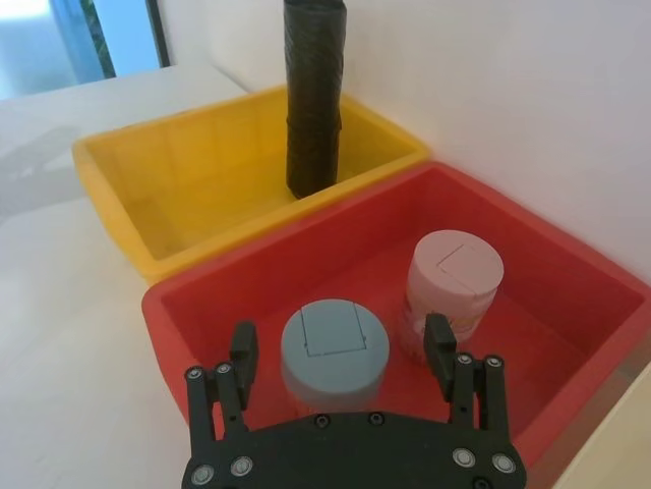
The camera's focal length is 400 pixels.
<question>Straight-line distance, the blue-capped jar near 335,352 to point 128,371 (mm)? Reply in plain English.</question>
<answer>roughly 155 mm</answer>
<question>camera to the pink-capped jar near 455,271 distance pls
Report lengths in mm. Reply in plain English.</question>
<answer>The camera is 214 mm from the pink-capped jar near 455,271.</answer>
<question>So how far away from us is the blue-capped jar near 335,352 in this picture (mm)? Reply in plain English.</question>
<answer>Roughly 174 mm.</answer>
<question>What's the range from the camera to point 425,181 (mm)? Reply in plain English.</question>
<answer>It's about 310 mm away.</answer>
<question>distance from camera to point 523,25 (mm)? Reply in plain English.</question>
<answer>Close to 238 mm.</answer>
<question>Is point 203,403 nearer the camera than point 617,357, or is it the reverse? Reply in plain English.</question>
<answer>Point 203,403, I think.</answer>
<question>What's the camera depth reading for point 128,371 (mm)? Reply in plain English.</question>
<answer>That's 252 mm.</answer>
